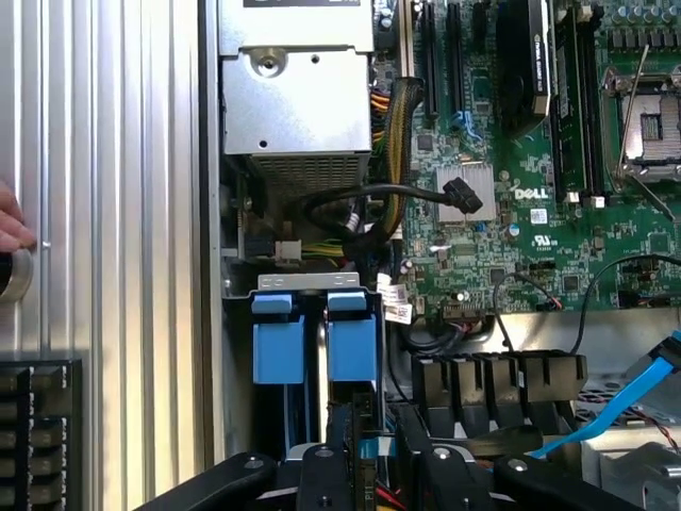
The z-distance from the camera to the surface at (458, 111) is 32.3 cm.
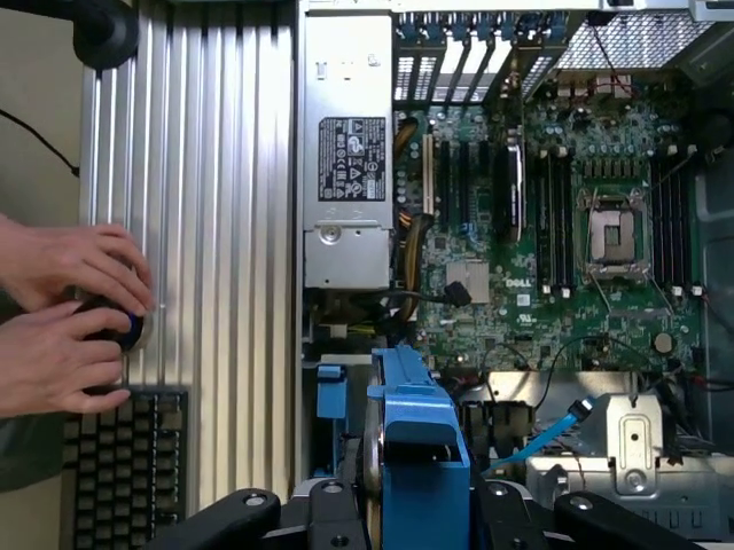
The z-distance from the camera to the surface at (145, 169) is 51.9 cm.
